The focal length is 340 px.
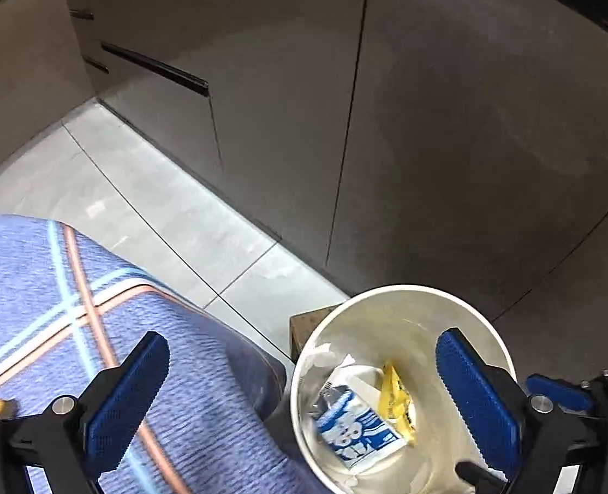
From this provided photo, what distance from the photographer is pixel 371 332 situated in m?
0.335

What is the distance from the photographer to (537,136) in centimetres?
26.1

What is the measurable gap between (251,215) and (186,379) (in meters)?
0.752

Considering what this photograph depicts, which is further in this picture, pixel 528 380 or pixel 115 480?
pixel 528 380

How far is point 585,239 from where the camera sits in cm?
27.7

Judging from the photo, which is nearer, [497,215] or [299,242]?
[497,215]

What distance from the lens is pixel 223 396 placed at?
139mm

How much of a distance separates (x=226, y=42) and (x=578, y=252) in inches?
23.55

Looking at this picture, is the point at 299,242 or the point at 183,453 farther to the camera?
the point at 299,242

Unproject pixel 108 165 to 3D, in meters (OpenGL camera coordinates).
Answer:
(-0.705, 0.293, -1.035)

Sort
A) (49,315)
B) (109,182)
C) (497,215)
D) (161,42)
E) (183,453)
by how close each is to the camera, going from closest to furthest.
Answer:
(183,453) < (49,315) < (497,215) < (161,42) < (109,182)

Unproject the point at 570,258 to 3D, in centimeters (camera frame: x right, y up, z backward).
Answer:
(31.8, -1.5, -30.7)

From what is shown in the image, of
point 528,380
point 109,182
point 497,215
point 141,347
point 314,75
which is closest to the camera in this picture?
point 141,347

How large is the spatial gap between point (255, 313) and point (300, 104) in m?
0.486

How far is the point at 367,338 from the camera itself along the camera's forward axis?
34.4 cm

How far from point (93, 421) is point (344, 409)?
34.8 centimetres

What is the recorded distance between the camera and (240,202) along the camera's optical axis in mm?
858

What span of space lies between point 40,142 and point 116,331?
157.5cm

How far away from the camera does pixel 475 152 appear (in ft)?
1.074

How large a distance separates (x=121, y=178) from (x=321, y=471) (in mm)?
1094

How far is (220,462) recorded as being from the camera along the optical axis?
0.121 metres

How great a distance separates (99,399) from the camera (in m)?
0.067

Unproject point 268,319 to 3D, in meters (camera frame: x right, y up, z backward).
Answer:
(-0.083, -0.167, -0.764)
